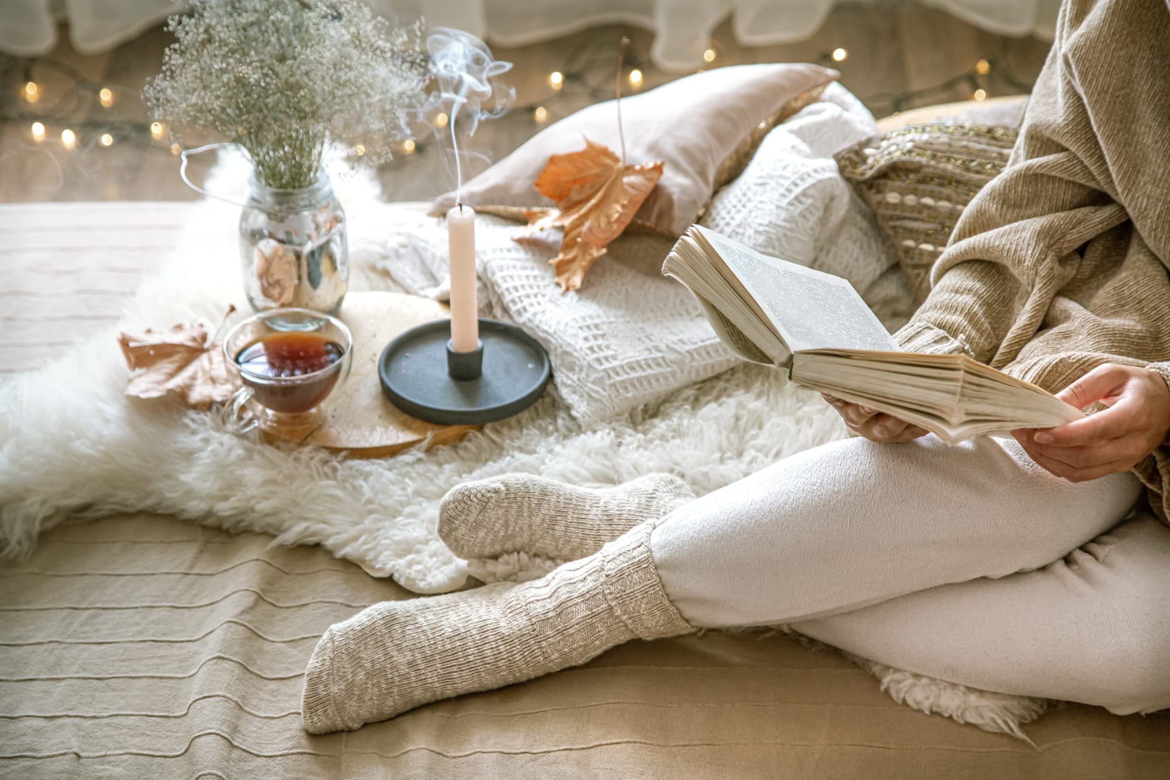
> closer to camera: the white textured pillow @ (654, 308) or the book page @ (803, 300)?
the book page
